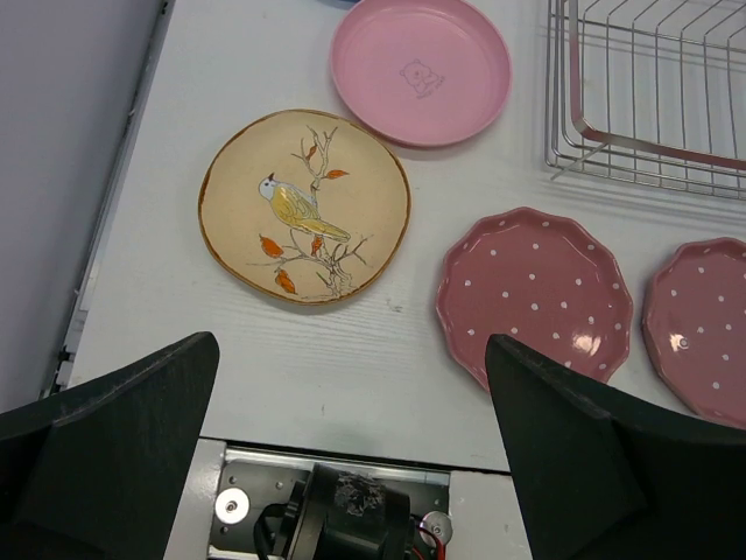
<question>Which way is the beige bird-print plate located at (304, 197), left or right of the gripper jaws?</question>
<answer>left</answer>
<question>Ignoring left-right and up-down, how far ahead of the fingers along the gripper's pointing direction is the beige bird-print plate located at (304, 197)? (in cm) A rough figure will do. Just the number.</question>
<answer>27</answer>
